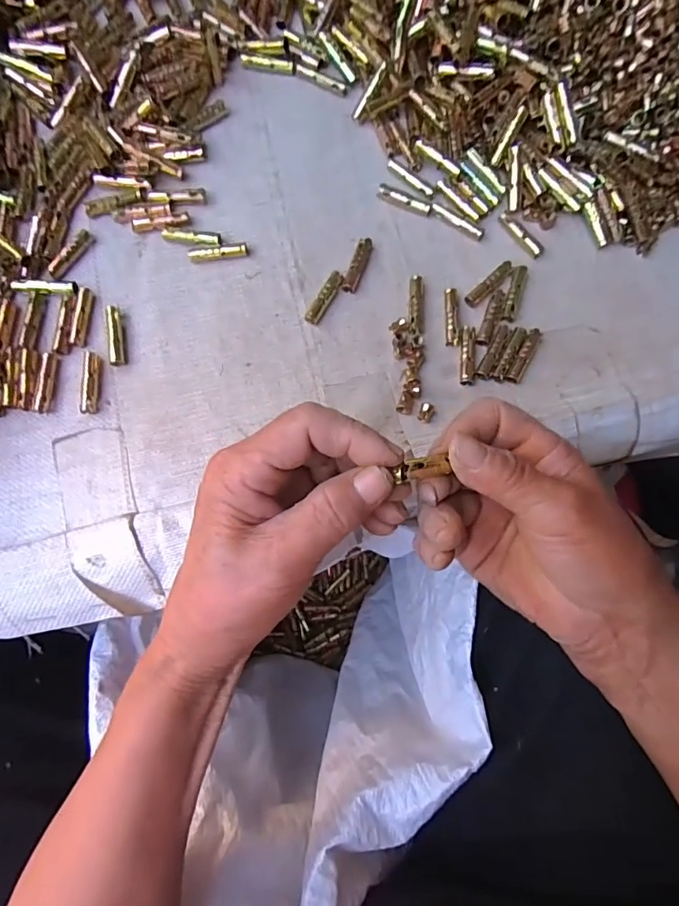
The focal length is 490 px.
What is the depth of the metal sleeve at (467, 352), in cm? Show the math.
Edges: (467, 326), (467, 385)
Physical size ≈ 3.8 cm
Apparent size = 385 − 326 = 59 px
Depth = focal length × physical size / apparent size = 490 × 3.8 / 59 = 31.6 cm
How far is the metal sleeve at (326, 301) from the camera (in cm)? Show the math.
Edges: (341, 273), (308, 323)
Physical size ≈ 4.0 cm
Apparent size = √((341 − 308)² + (323 − 273)²) = 60 px
Depth = focal length × physical size / apparent size = 490 × 4.0 / 60 = 32.7 cm
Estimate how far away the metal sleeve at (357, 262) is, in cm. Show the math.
Edges: (369, 238), (346, 292)
Physical size ≈ 4.1 cm
Apparent size = √((369 − 346)² + (292 − 238)²) = 59 px
Depth = focal length × physical size / apparent size = 490 × 4.1 / 59 = 34.1 cm
